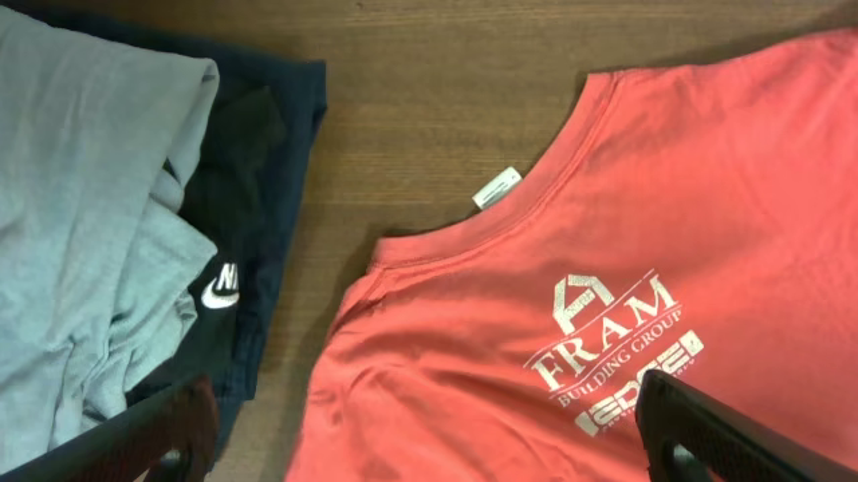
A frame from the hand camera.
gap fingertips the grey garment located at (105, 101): 20 cm
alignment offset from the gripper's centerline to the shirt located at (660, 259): 15 cm right and 6 cm down
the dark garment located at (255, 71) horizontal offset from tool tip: 10 cm left
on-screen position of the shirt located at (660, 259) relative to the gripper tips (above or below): above
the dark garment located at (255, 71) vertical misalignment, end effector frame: 5 cm up
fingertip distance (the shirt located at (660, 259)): 24 cm
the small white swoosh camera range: 24 cm
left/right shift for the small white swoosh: 11 cm left
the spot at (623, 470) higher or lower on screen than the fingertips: lower
